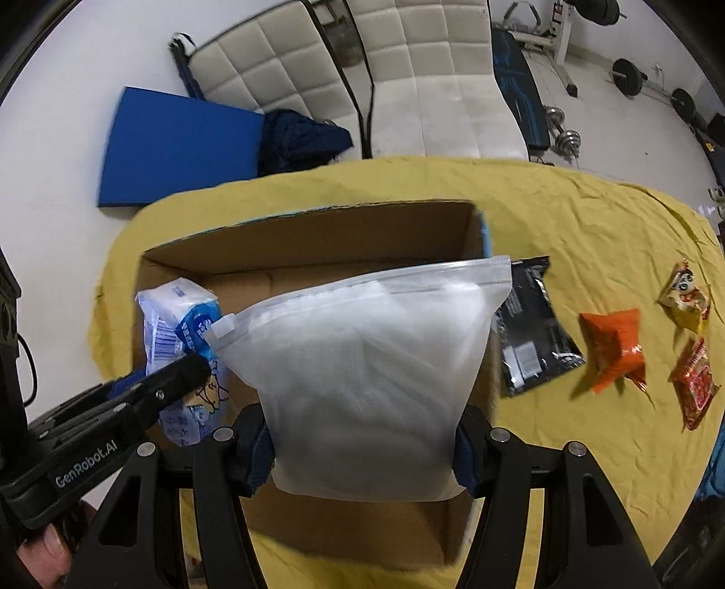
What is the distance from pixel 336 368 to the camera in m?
0.081

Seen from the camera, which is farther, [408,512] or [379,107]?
[379,107]

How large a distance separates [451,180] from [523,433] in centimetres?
26.5

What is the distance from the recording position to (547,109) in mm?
785

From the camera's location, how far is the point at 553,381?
0.215 meters

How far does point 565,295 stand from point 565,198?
0.355 feet

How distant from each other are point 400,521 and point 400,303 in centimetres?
25.8

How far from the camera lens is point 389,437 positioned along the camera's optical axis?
84 millimetres

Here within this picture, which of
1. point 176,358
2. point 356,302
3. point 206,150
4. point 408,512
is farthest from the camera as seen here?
point 206,150

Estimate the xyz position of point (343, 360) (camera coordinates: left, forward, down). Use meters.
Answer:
(0.005, 0.081, 0.015)

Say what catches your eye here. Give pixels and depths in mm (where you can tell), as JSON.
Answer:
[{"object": "orange snack bag", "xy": [616, 344]}, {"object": "black packet", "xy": [532, 330], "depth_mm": 222}, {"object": "frosted white zip bag", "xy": [367, 371], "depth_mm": 81}, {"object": "cartoon-print packet", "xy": [687, 294]}, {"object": "white chair", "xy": [430, 90], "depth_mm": 622}, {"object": "box", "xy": [317, 235]}]

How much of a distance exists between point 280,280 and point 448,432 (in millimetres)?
237

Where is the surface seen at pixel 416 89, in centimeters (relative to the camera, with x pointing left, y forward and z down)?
(-16.3, 63.5, -65.0)

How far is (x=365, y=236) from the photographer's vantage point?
0.197 metres

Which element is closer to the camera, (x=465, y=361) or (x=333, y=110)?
(x=465, y=361)

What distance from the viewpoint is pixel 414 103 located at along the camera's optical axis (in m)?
0.629

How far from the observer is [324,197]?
0.297 m

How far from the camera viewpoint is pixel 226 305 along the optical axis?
0.301 metres
